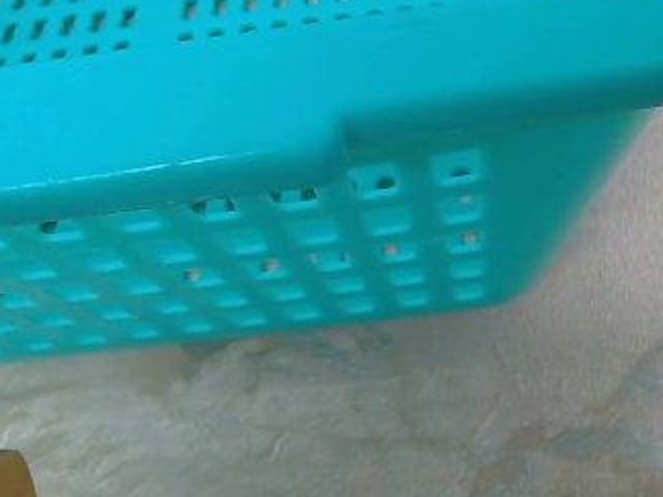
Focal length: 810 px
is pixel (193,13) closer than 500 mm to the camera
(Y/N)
Y.
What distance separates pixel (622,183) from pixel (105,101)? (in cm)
14
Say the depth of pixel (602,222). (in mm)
178
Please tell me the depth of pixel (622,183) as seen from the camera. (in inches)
7
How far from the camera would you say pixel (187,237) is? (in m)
0.12
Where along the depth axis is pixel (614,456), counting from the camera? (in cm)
15
